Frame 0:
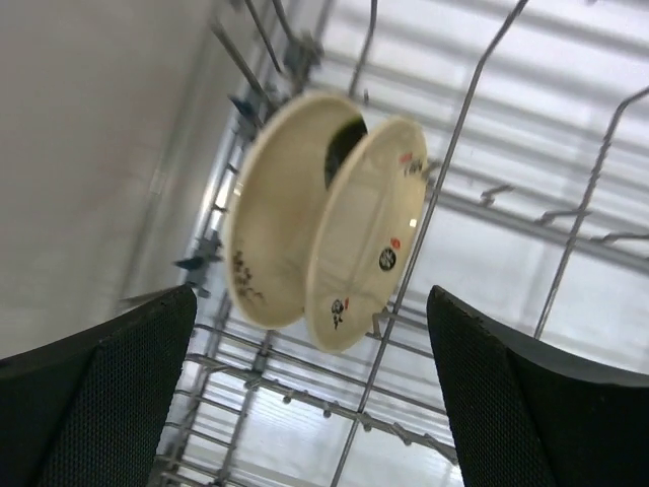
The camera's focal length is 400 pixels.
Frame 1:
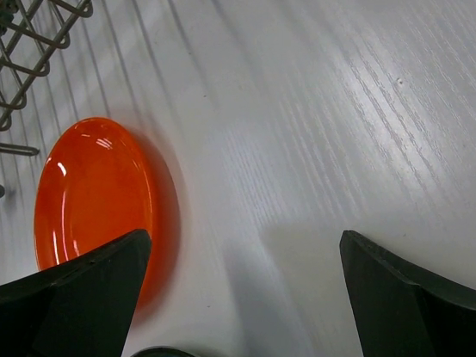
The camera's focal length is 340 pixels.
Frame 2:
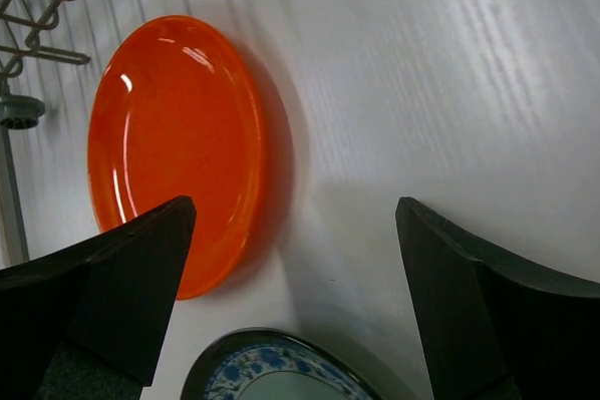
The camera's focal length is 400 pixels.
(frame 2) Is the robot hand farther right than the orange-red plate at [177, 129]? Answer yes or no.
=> Yes
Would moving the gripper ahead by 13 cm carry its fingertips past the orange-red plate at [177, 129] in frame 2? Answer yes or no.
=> Yes
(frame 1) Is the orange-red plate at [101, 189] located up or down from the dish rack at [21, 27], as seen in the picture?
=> Down
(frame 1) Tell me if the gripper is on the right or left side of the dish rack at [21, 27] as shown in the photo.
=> Right
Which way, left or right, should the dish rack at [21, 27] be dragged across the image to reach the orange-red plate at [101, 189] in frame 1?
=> Right
